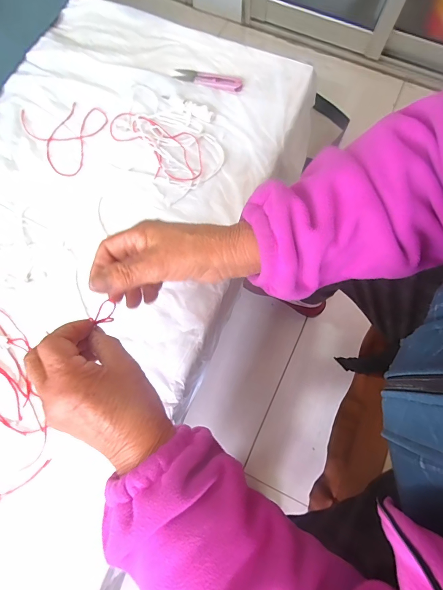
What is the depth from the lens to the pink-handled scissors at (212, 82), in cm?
46.5
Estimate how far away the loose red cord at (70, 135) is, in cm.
44.6
